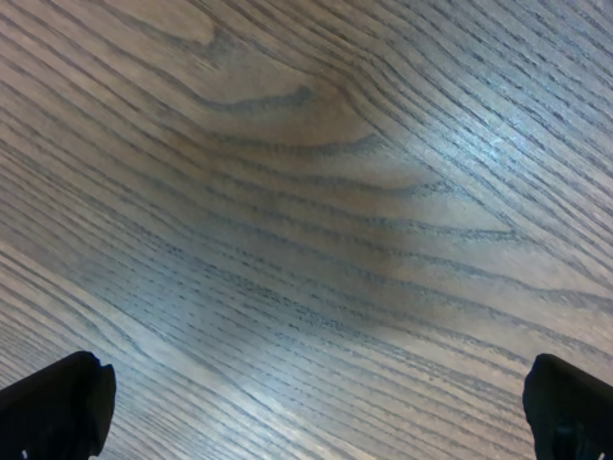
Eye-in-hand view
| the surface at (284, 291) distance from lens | 17.2 cm |
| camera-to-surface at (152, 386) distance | 19.0 cm |
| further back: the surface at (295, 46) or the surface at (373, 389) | the surface at (373, 389) |
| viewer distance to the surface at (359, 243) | 16.4 cm |
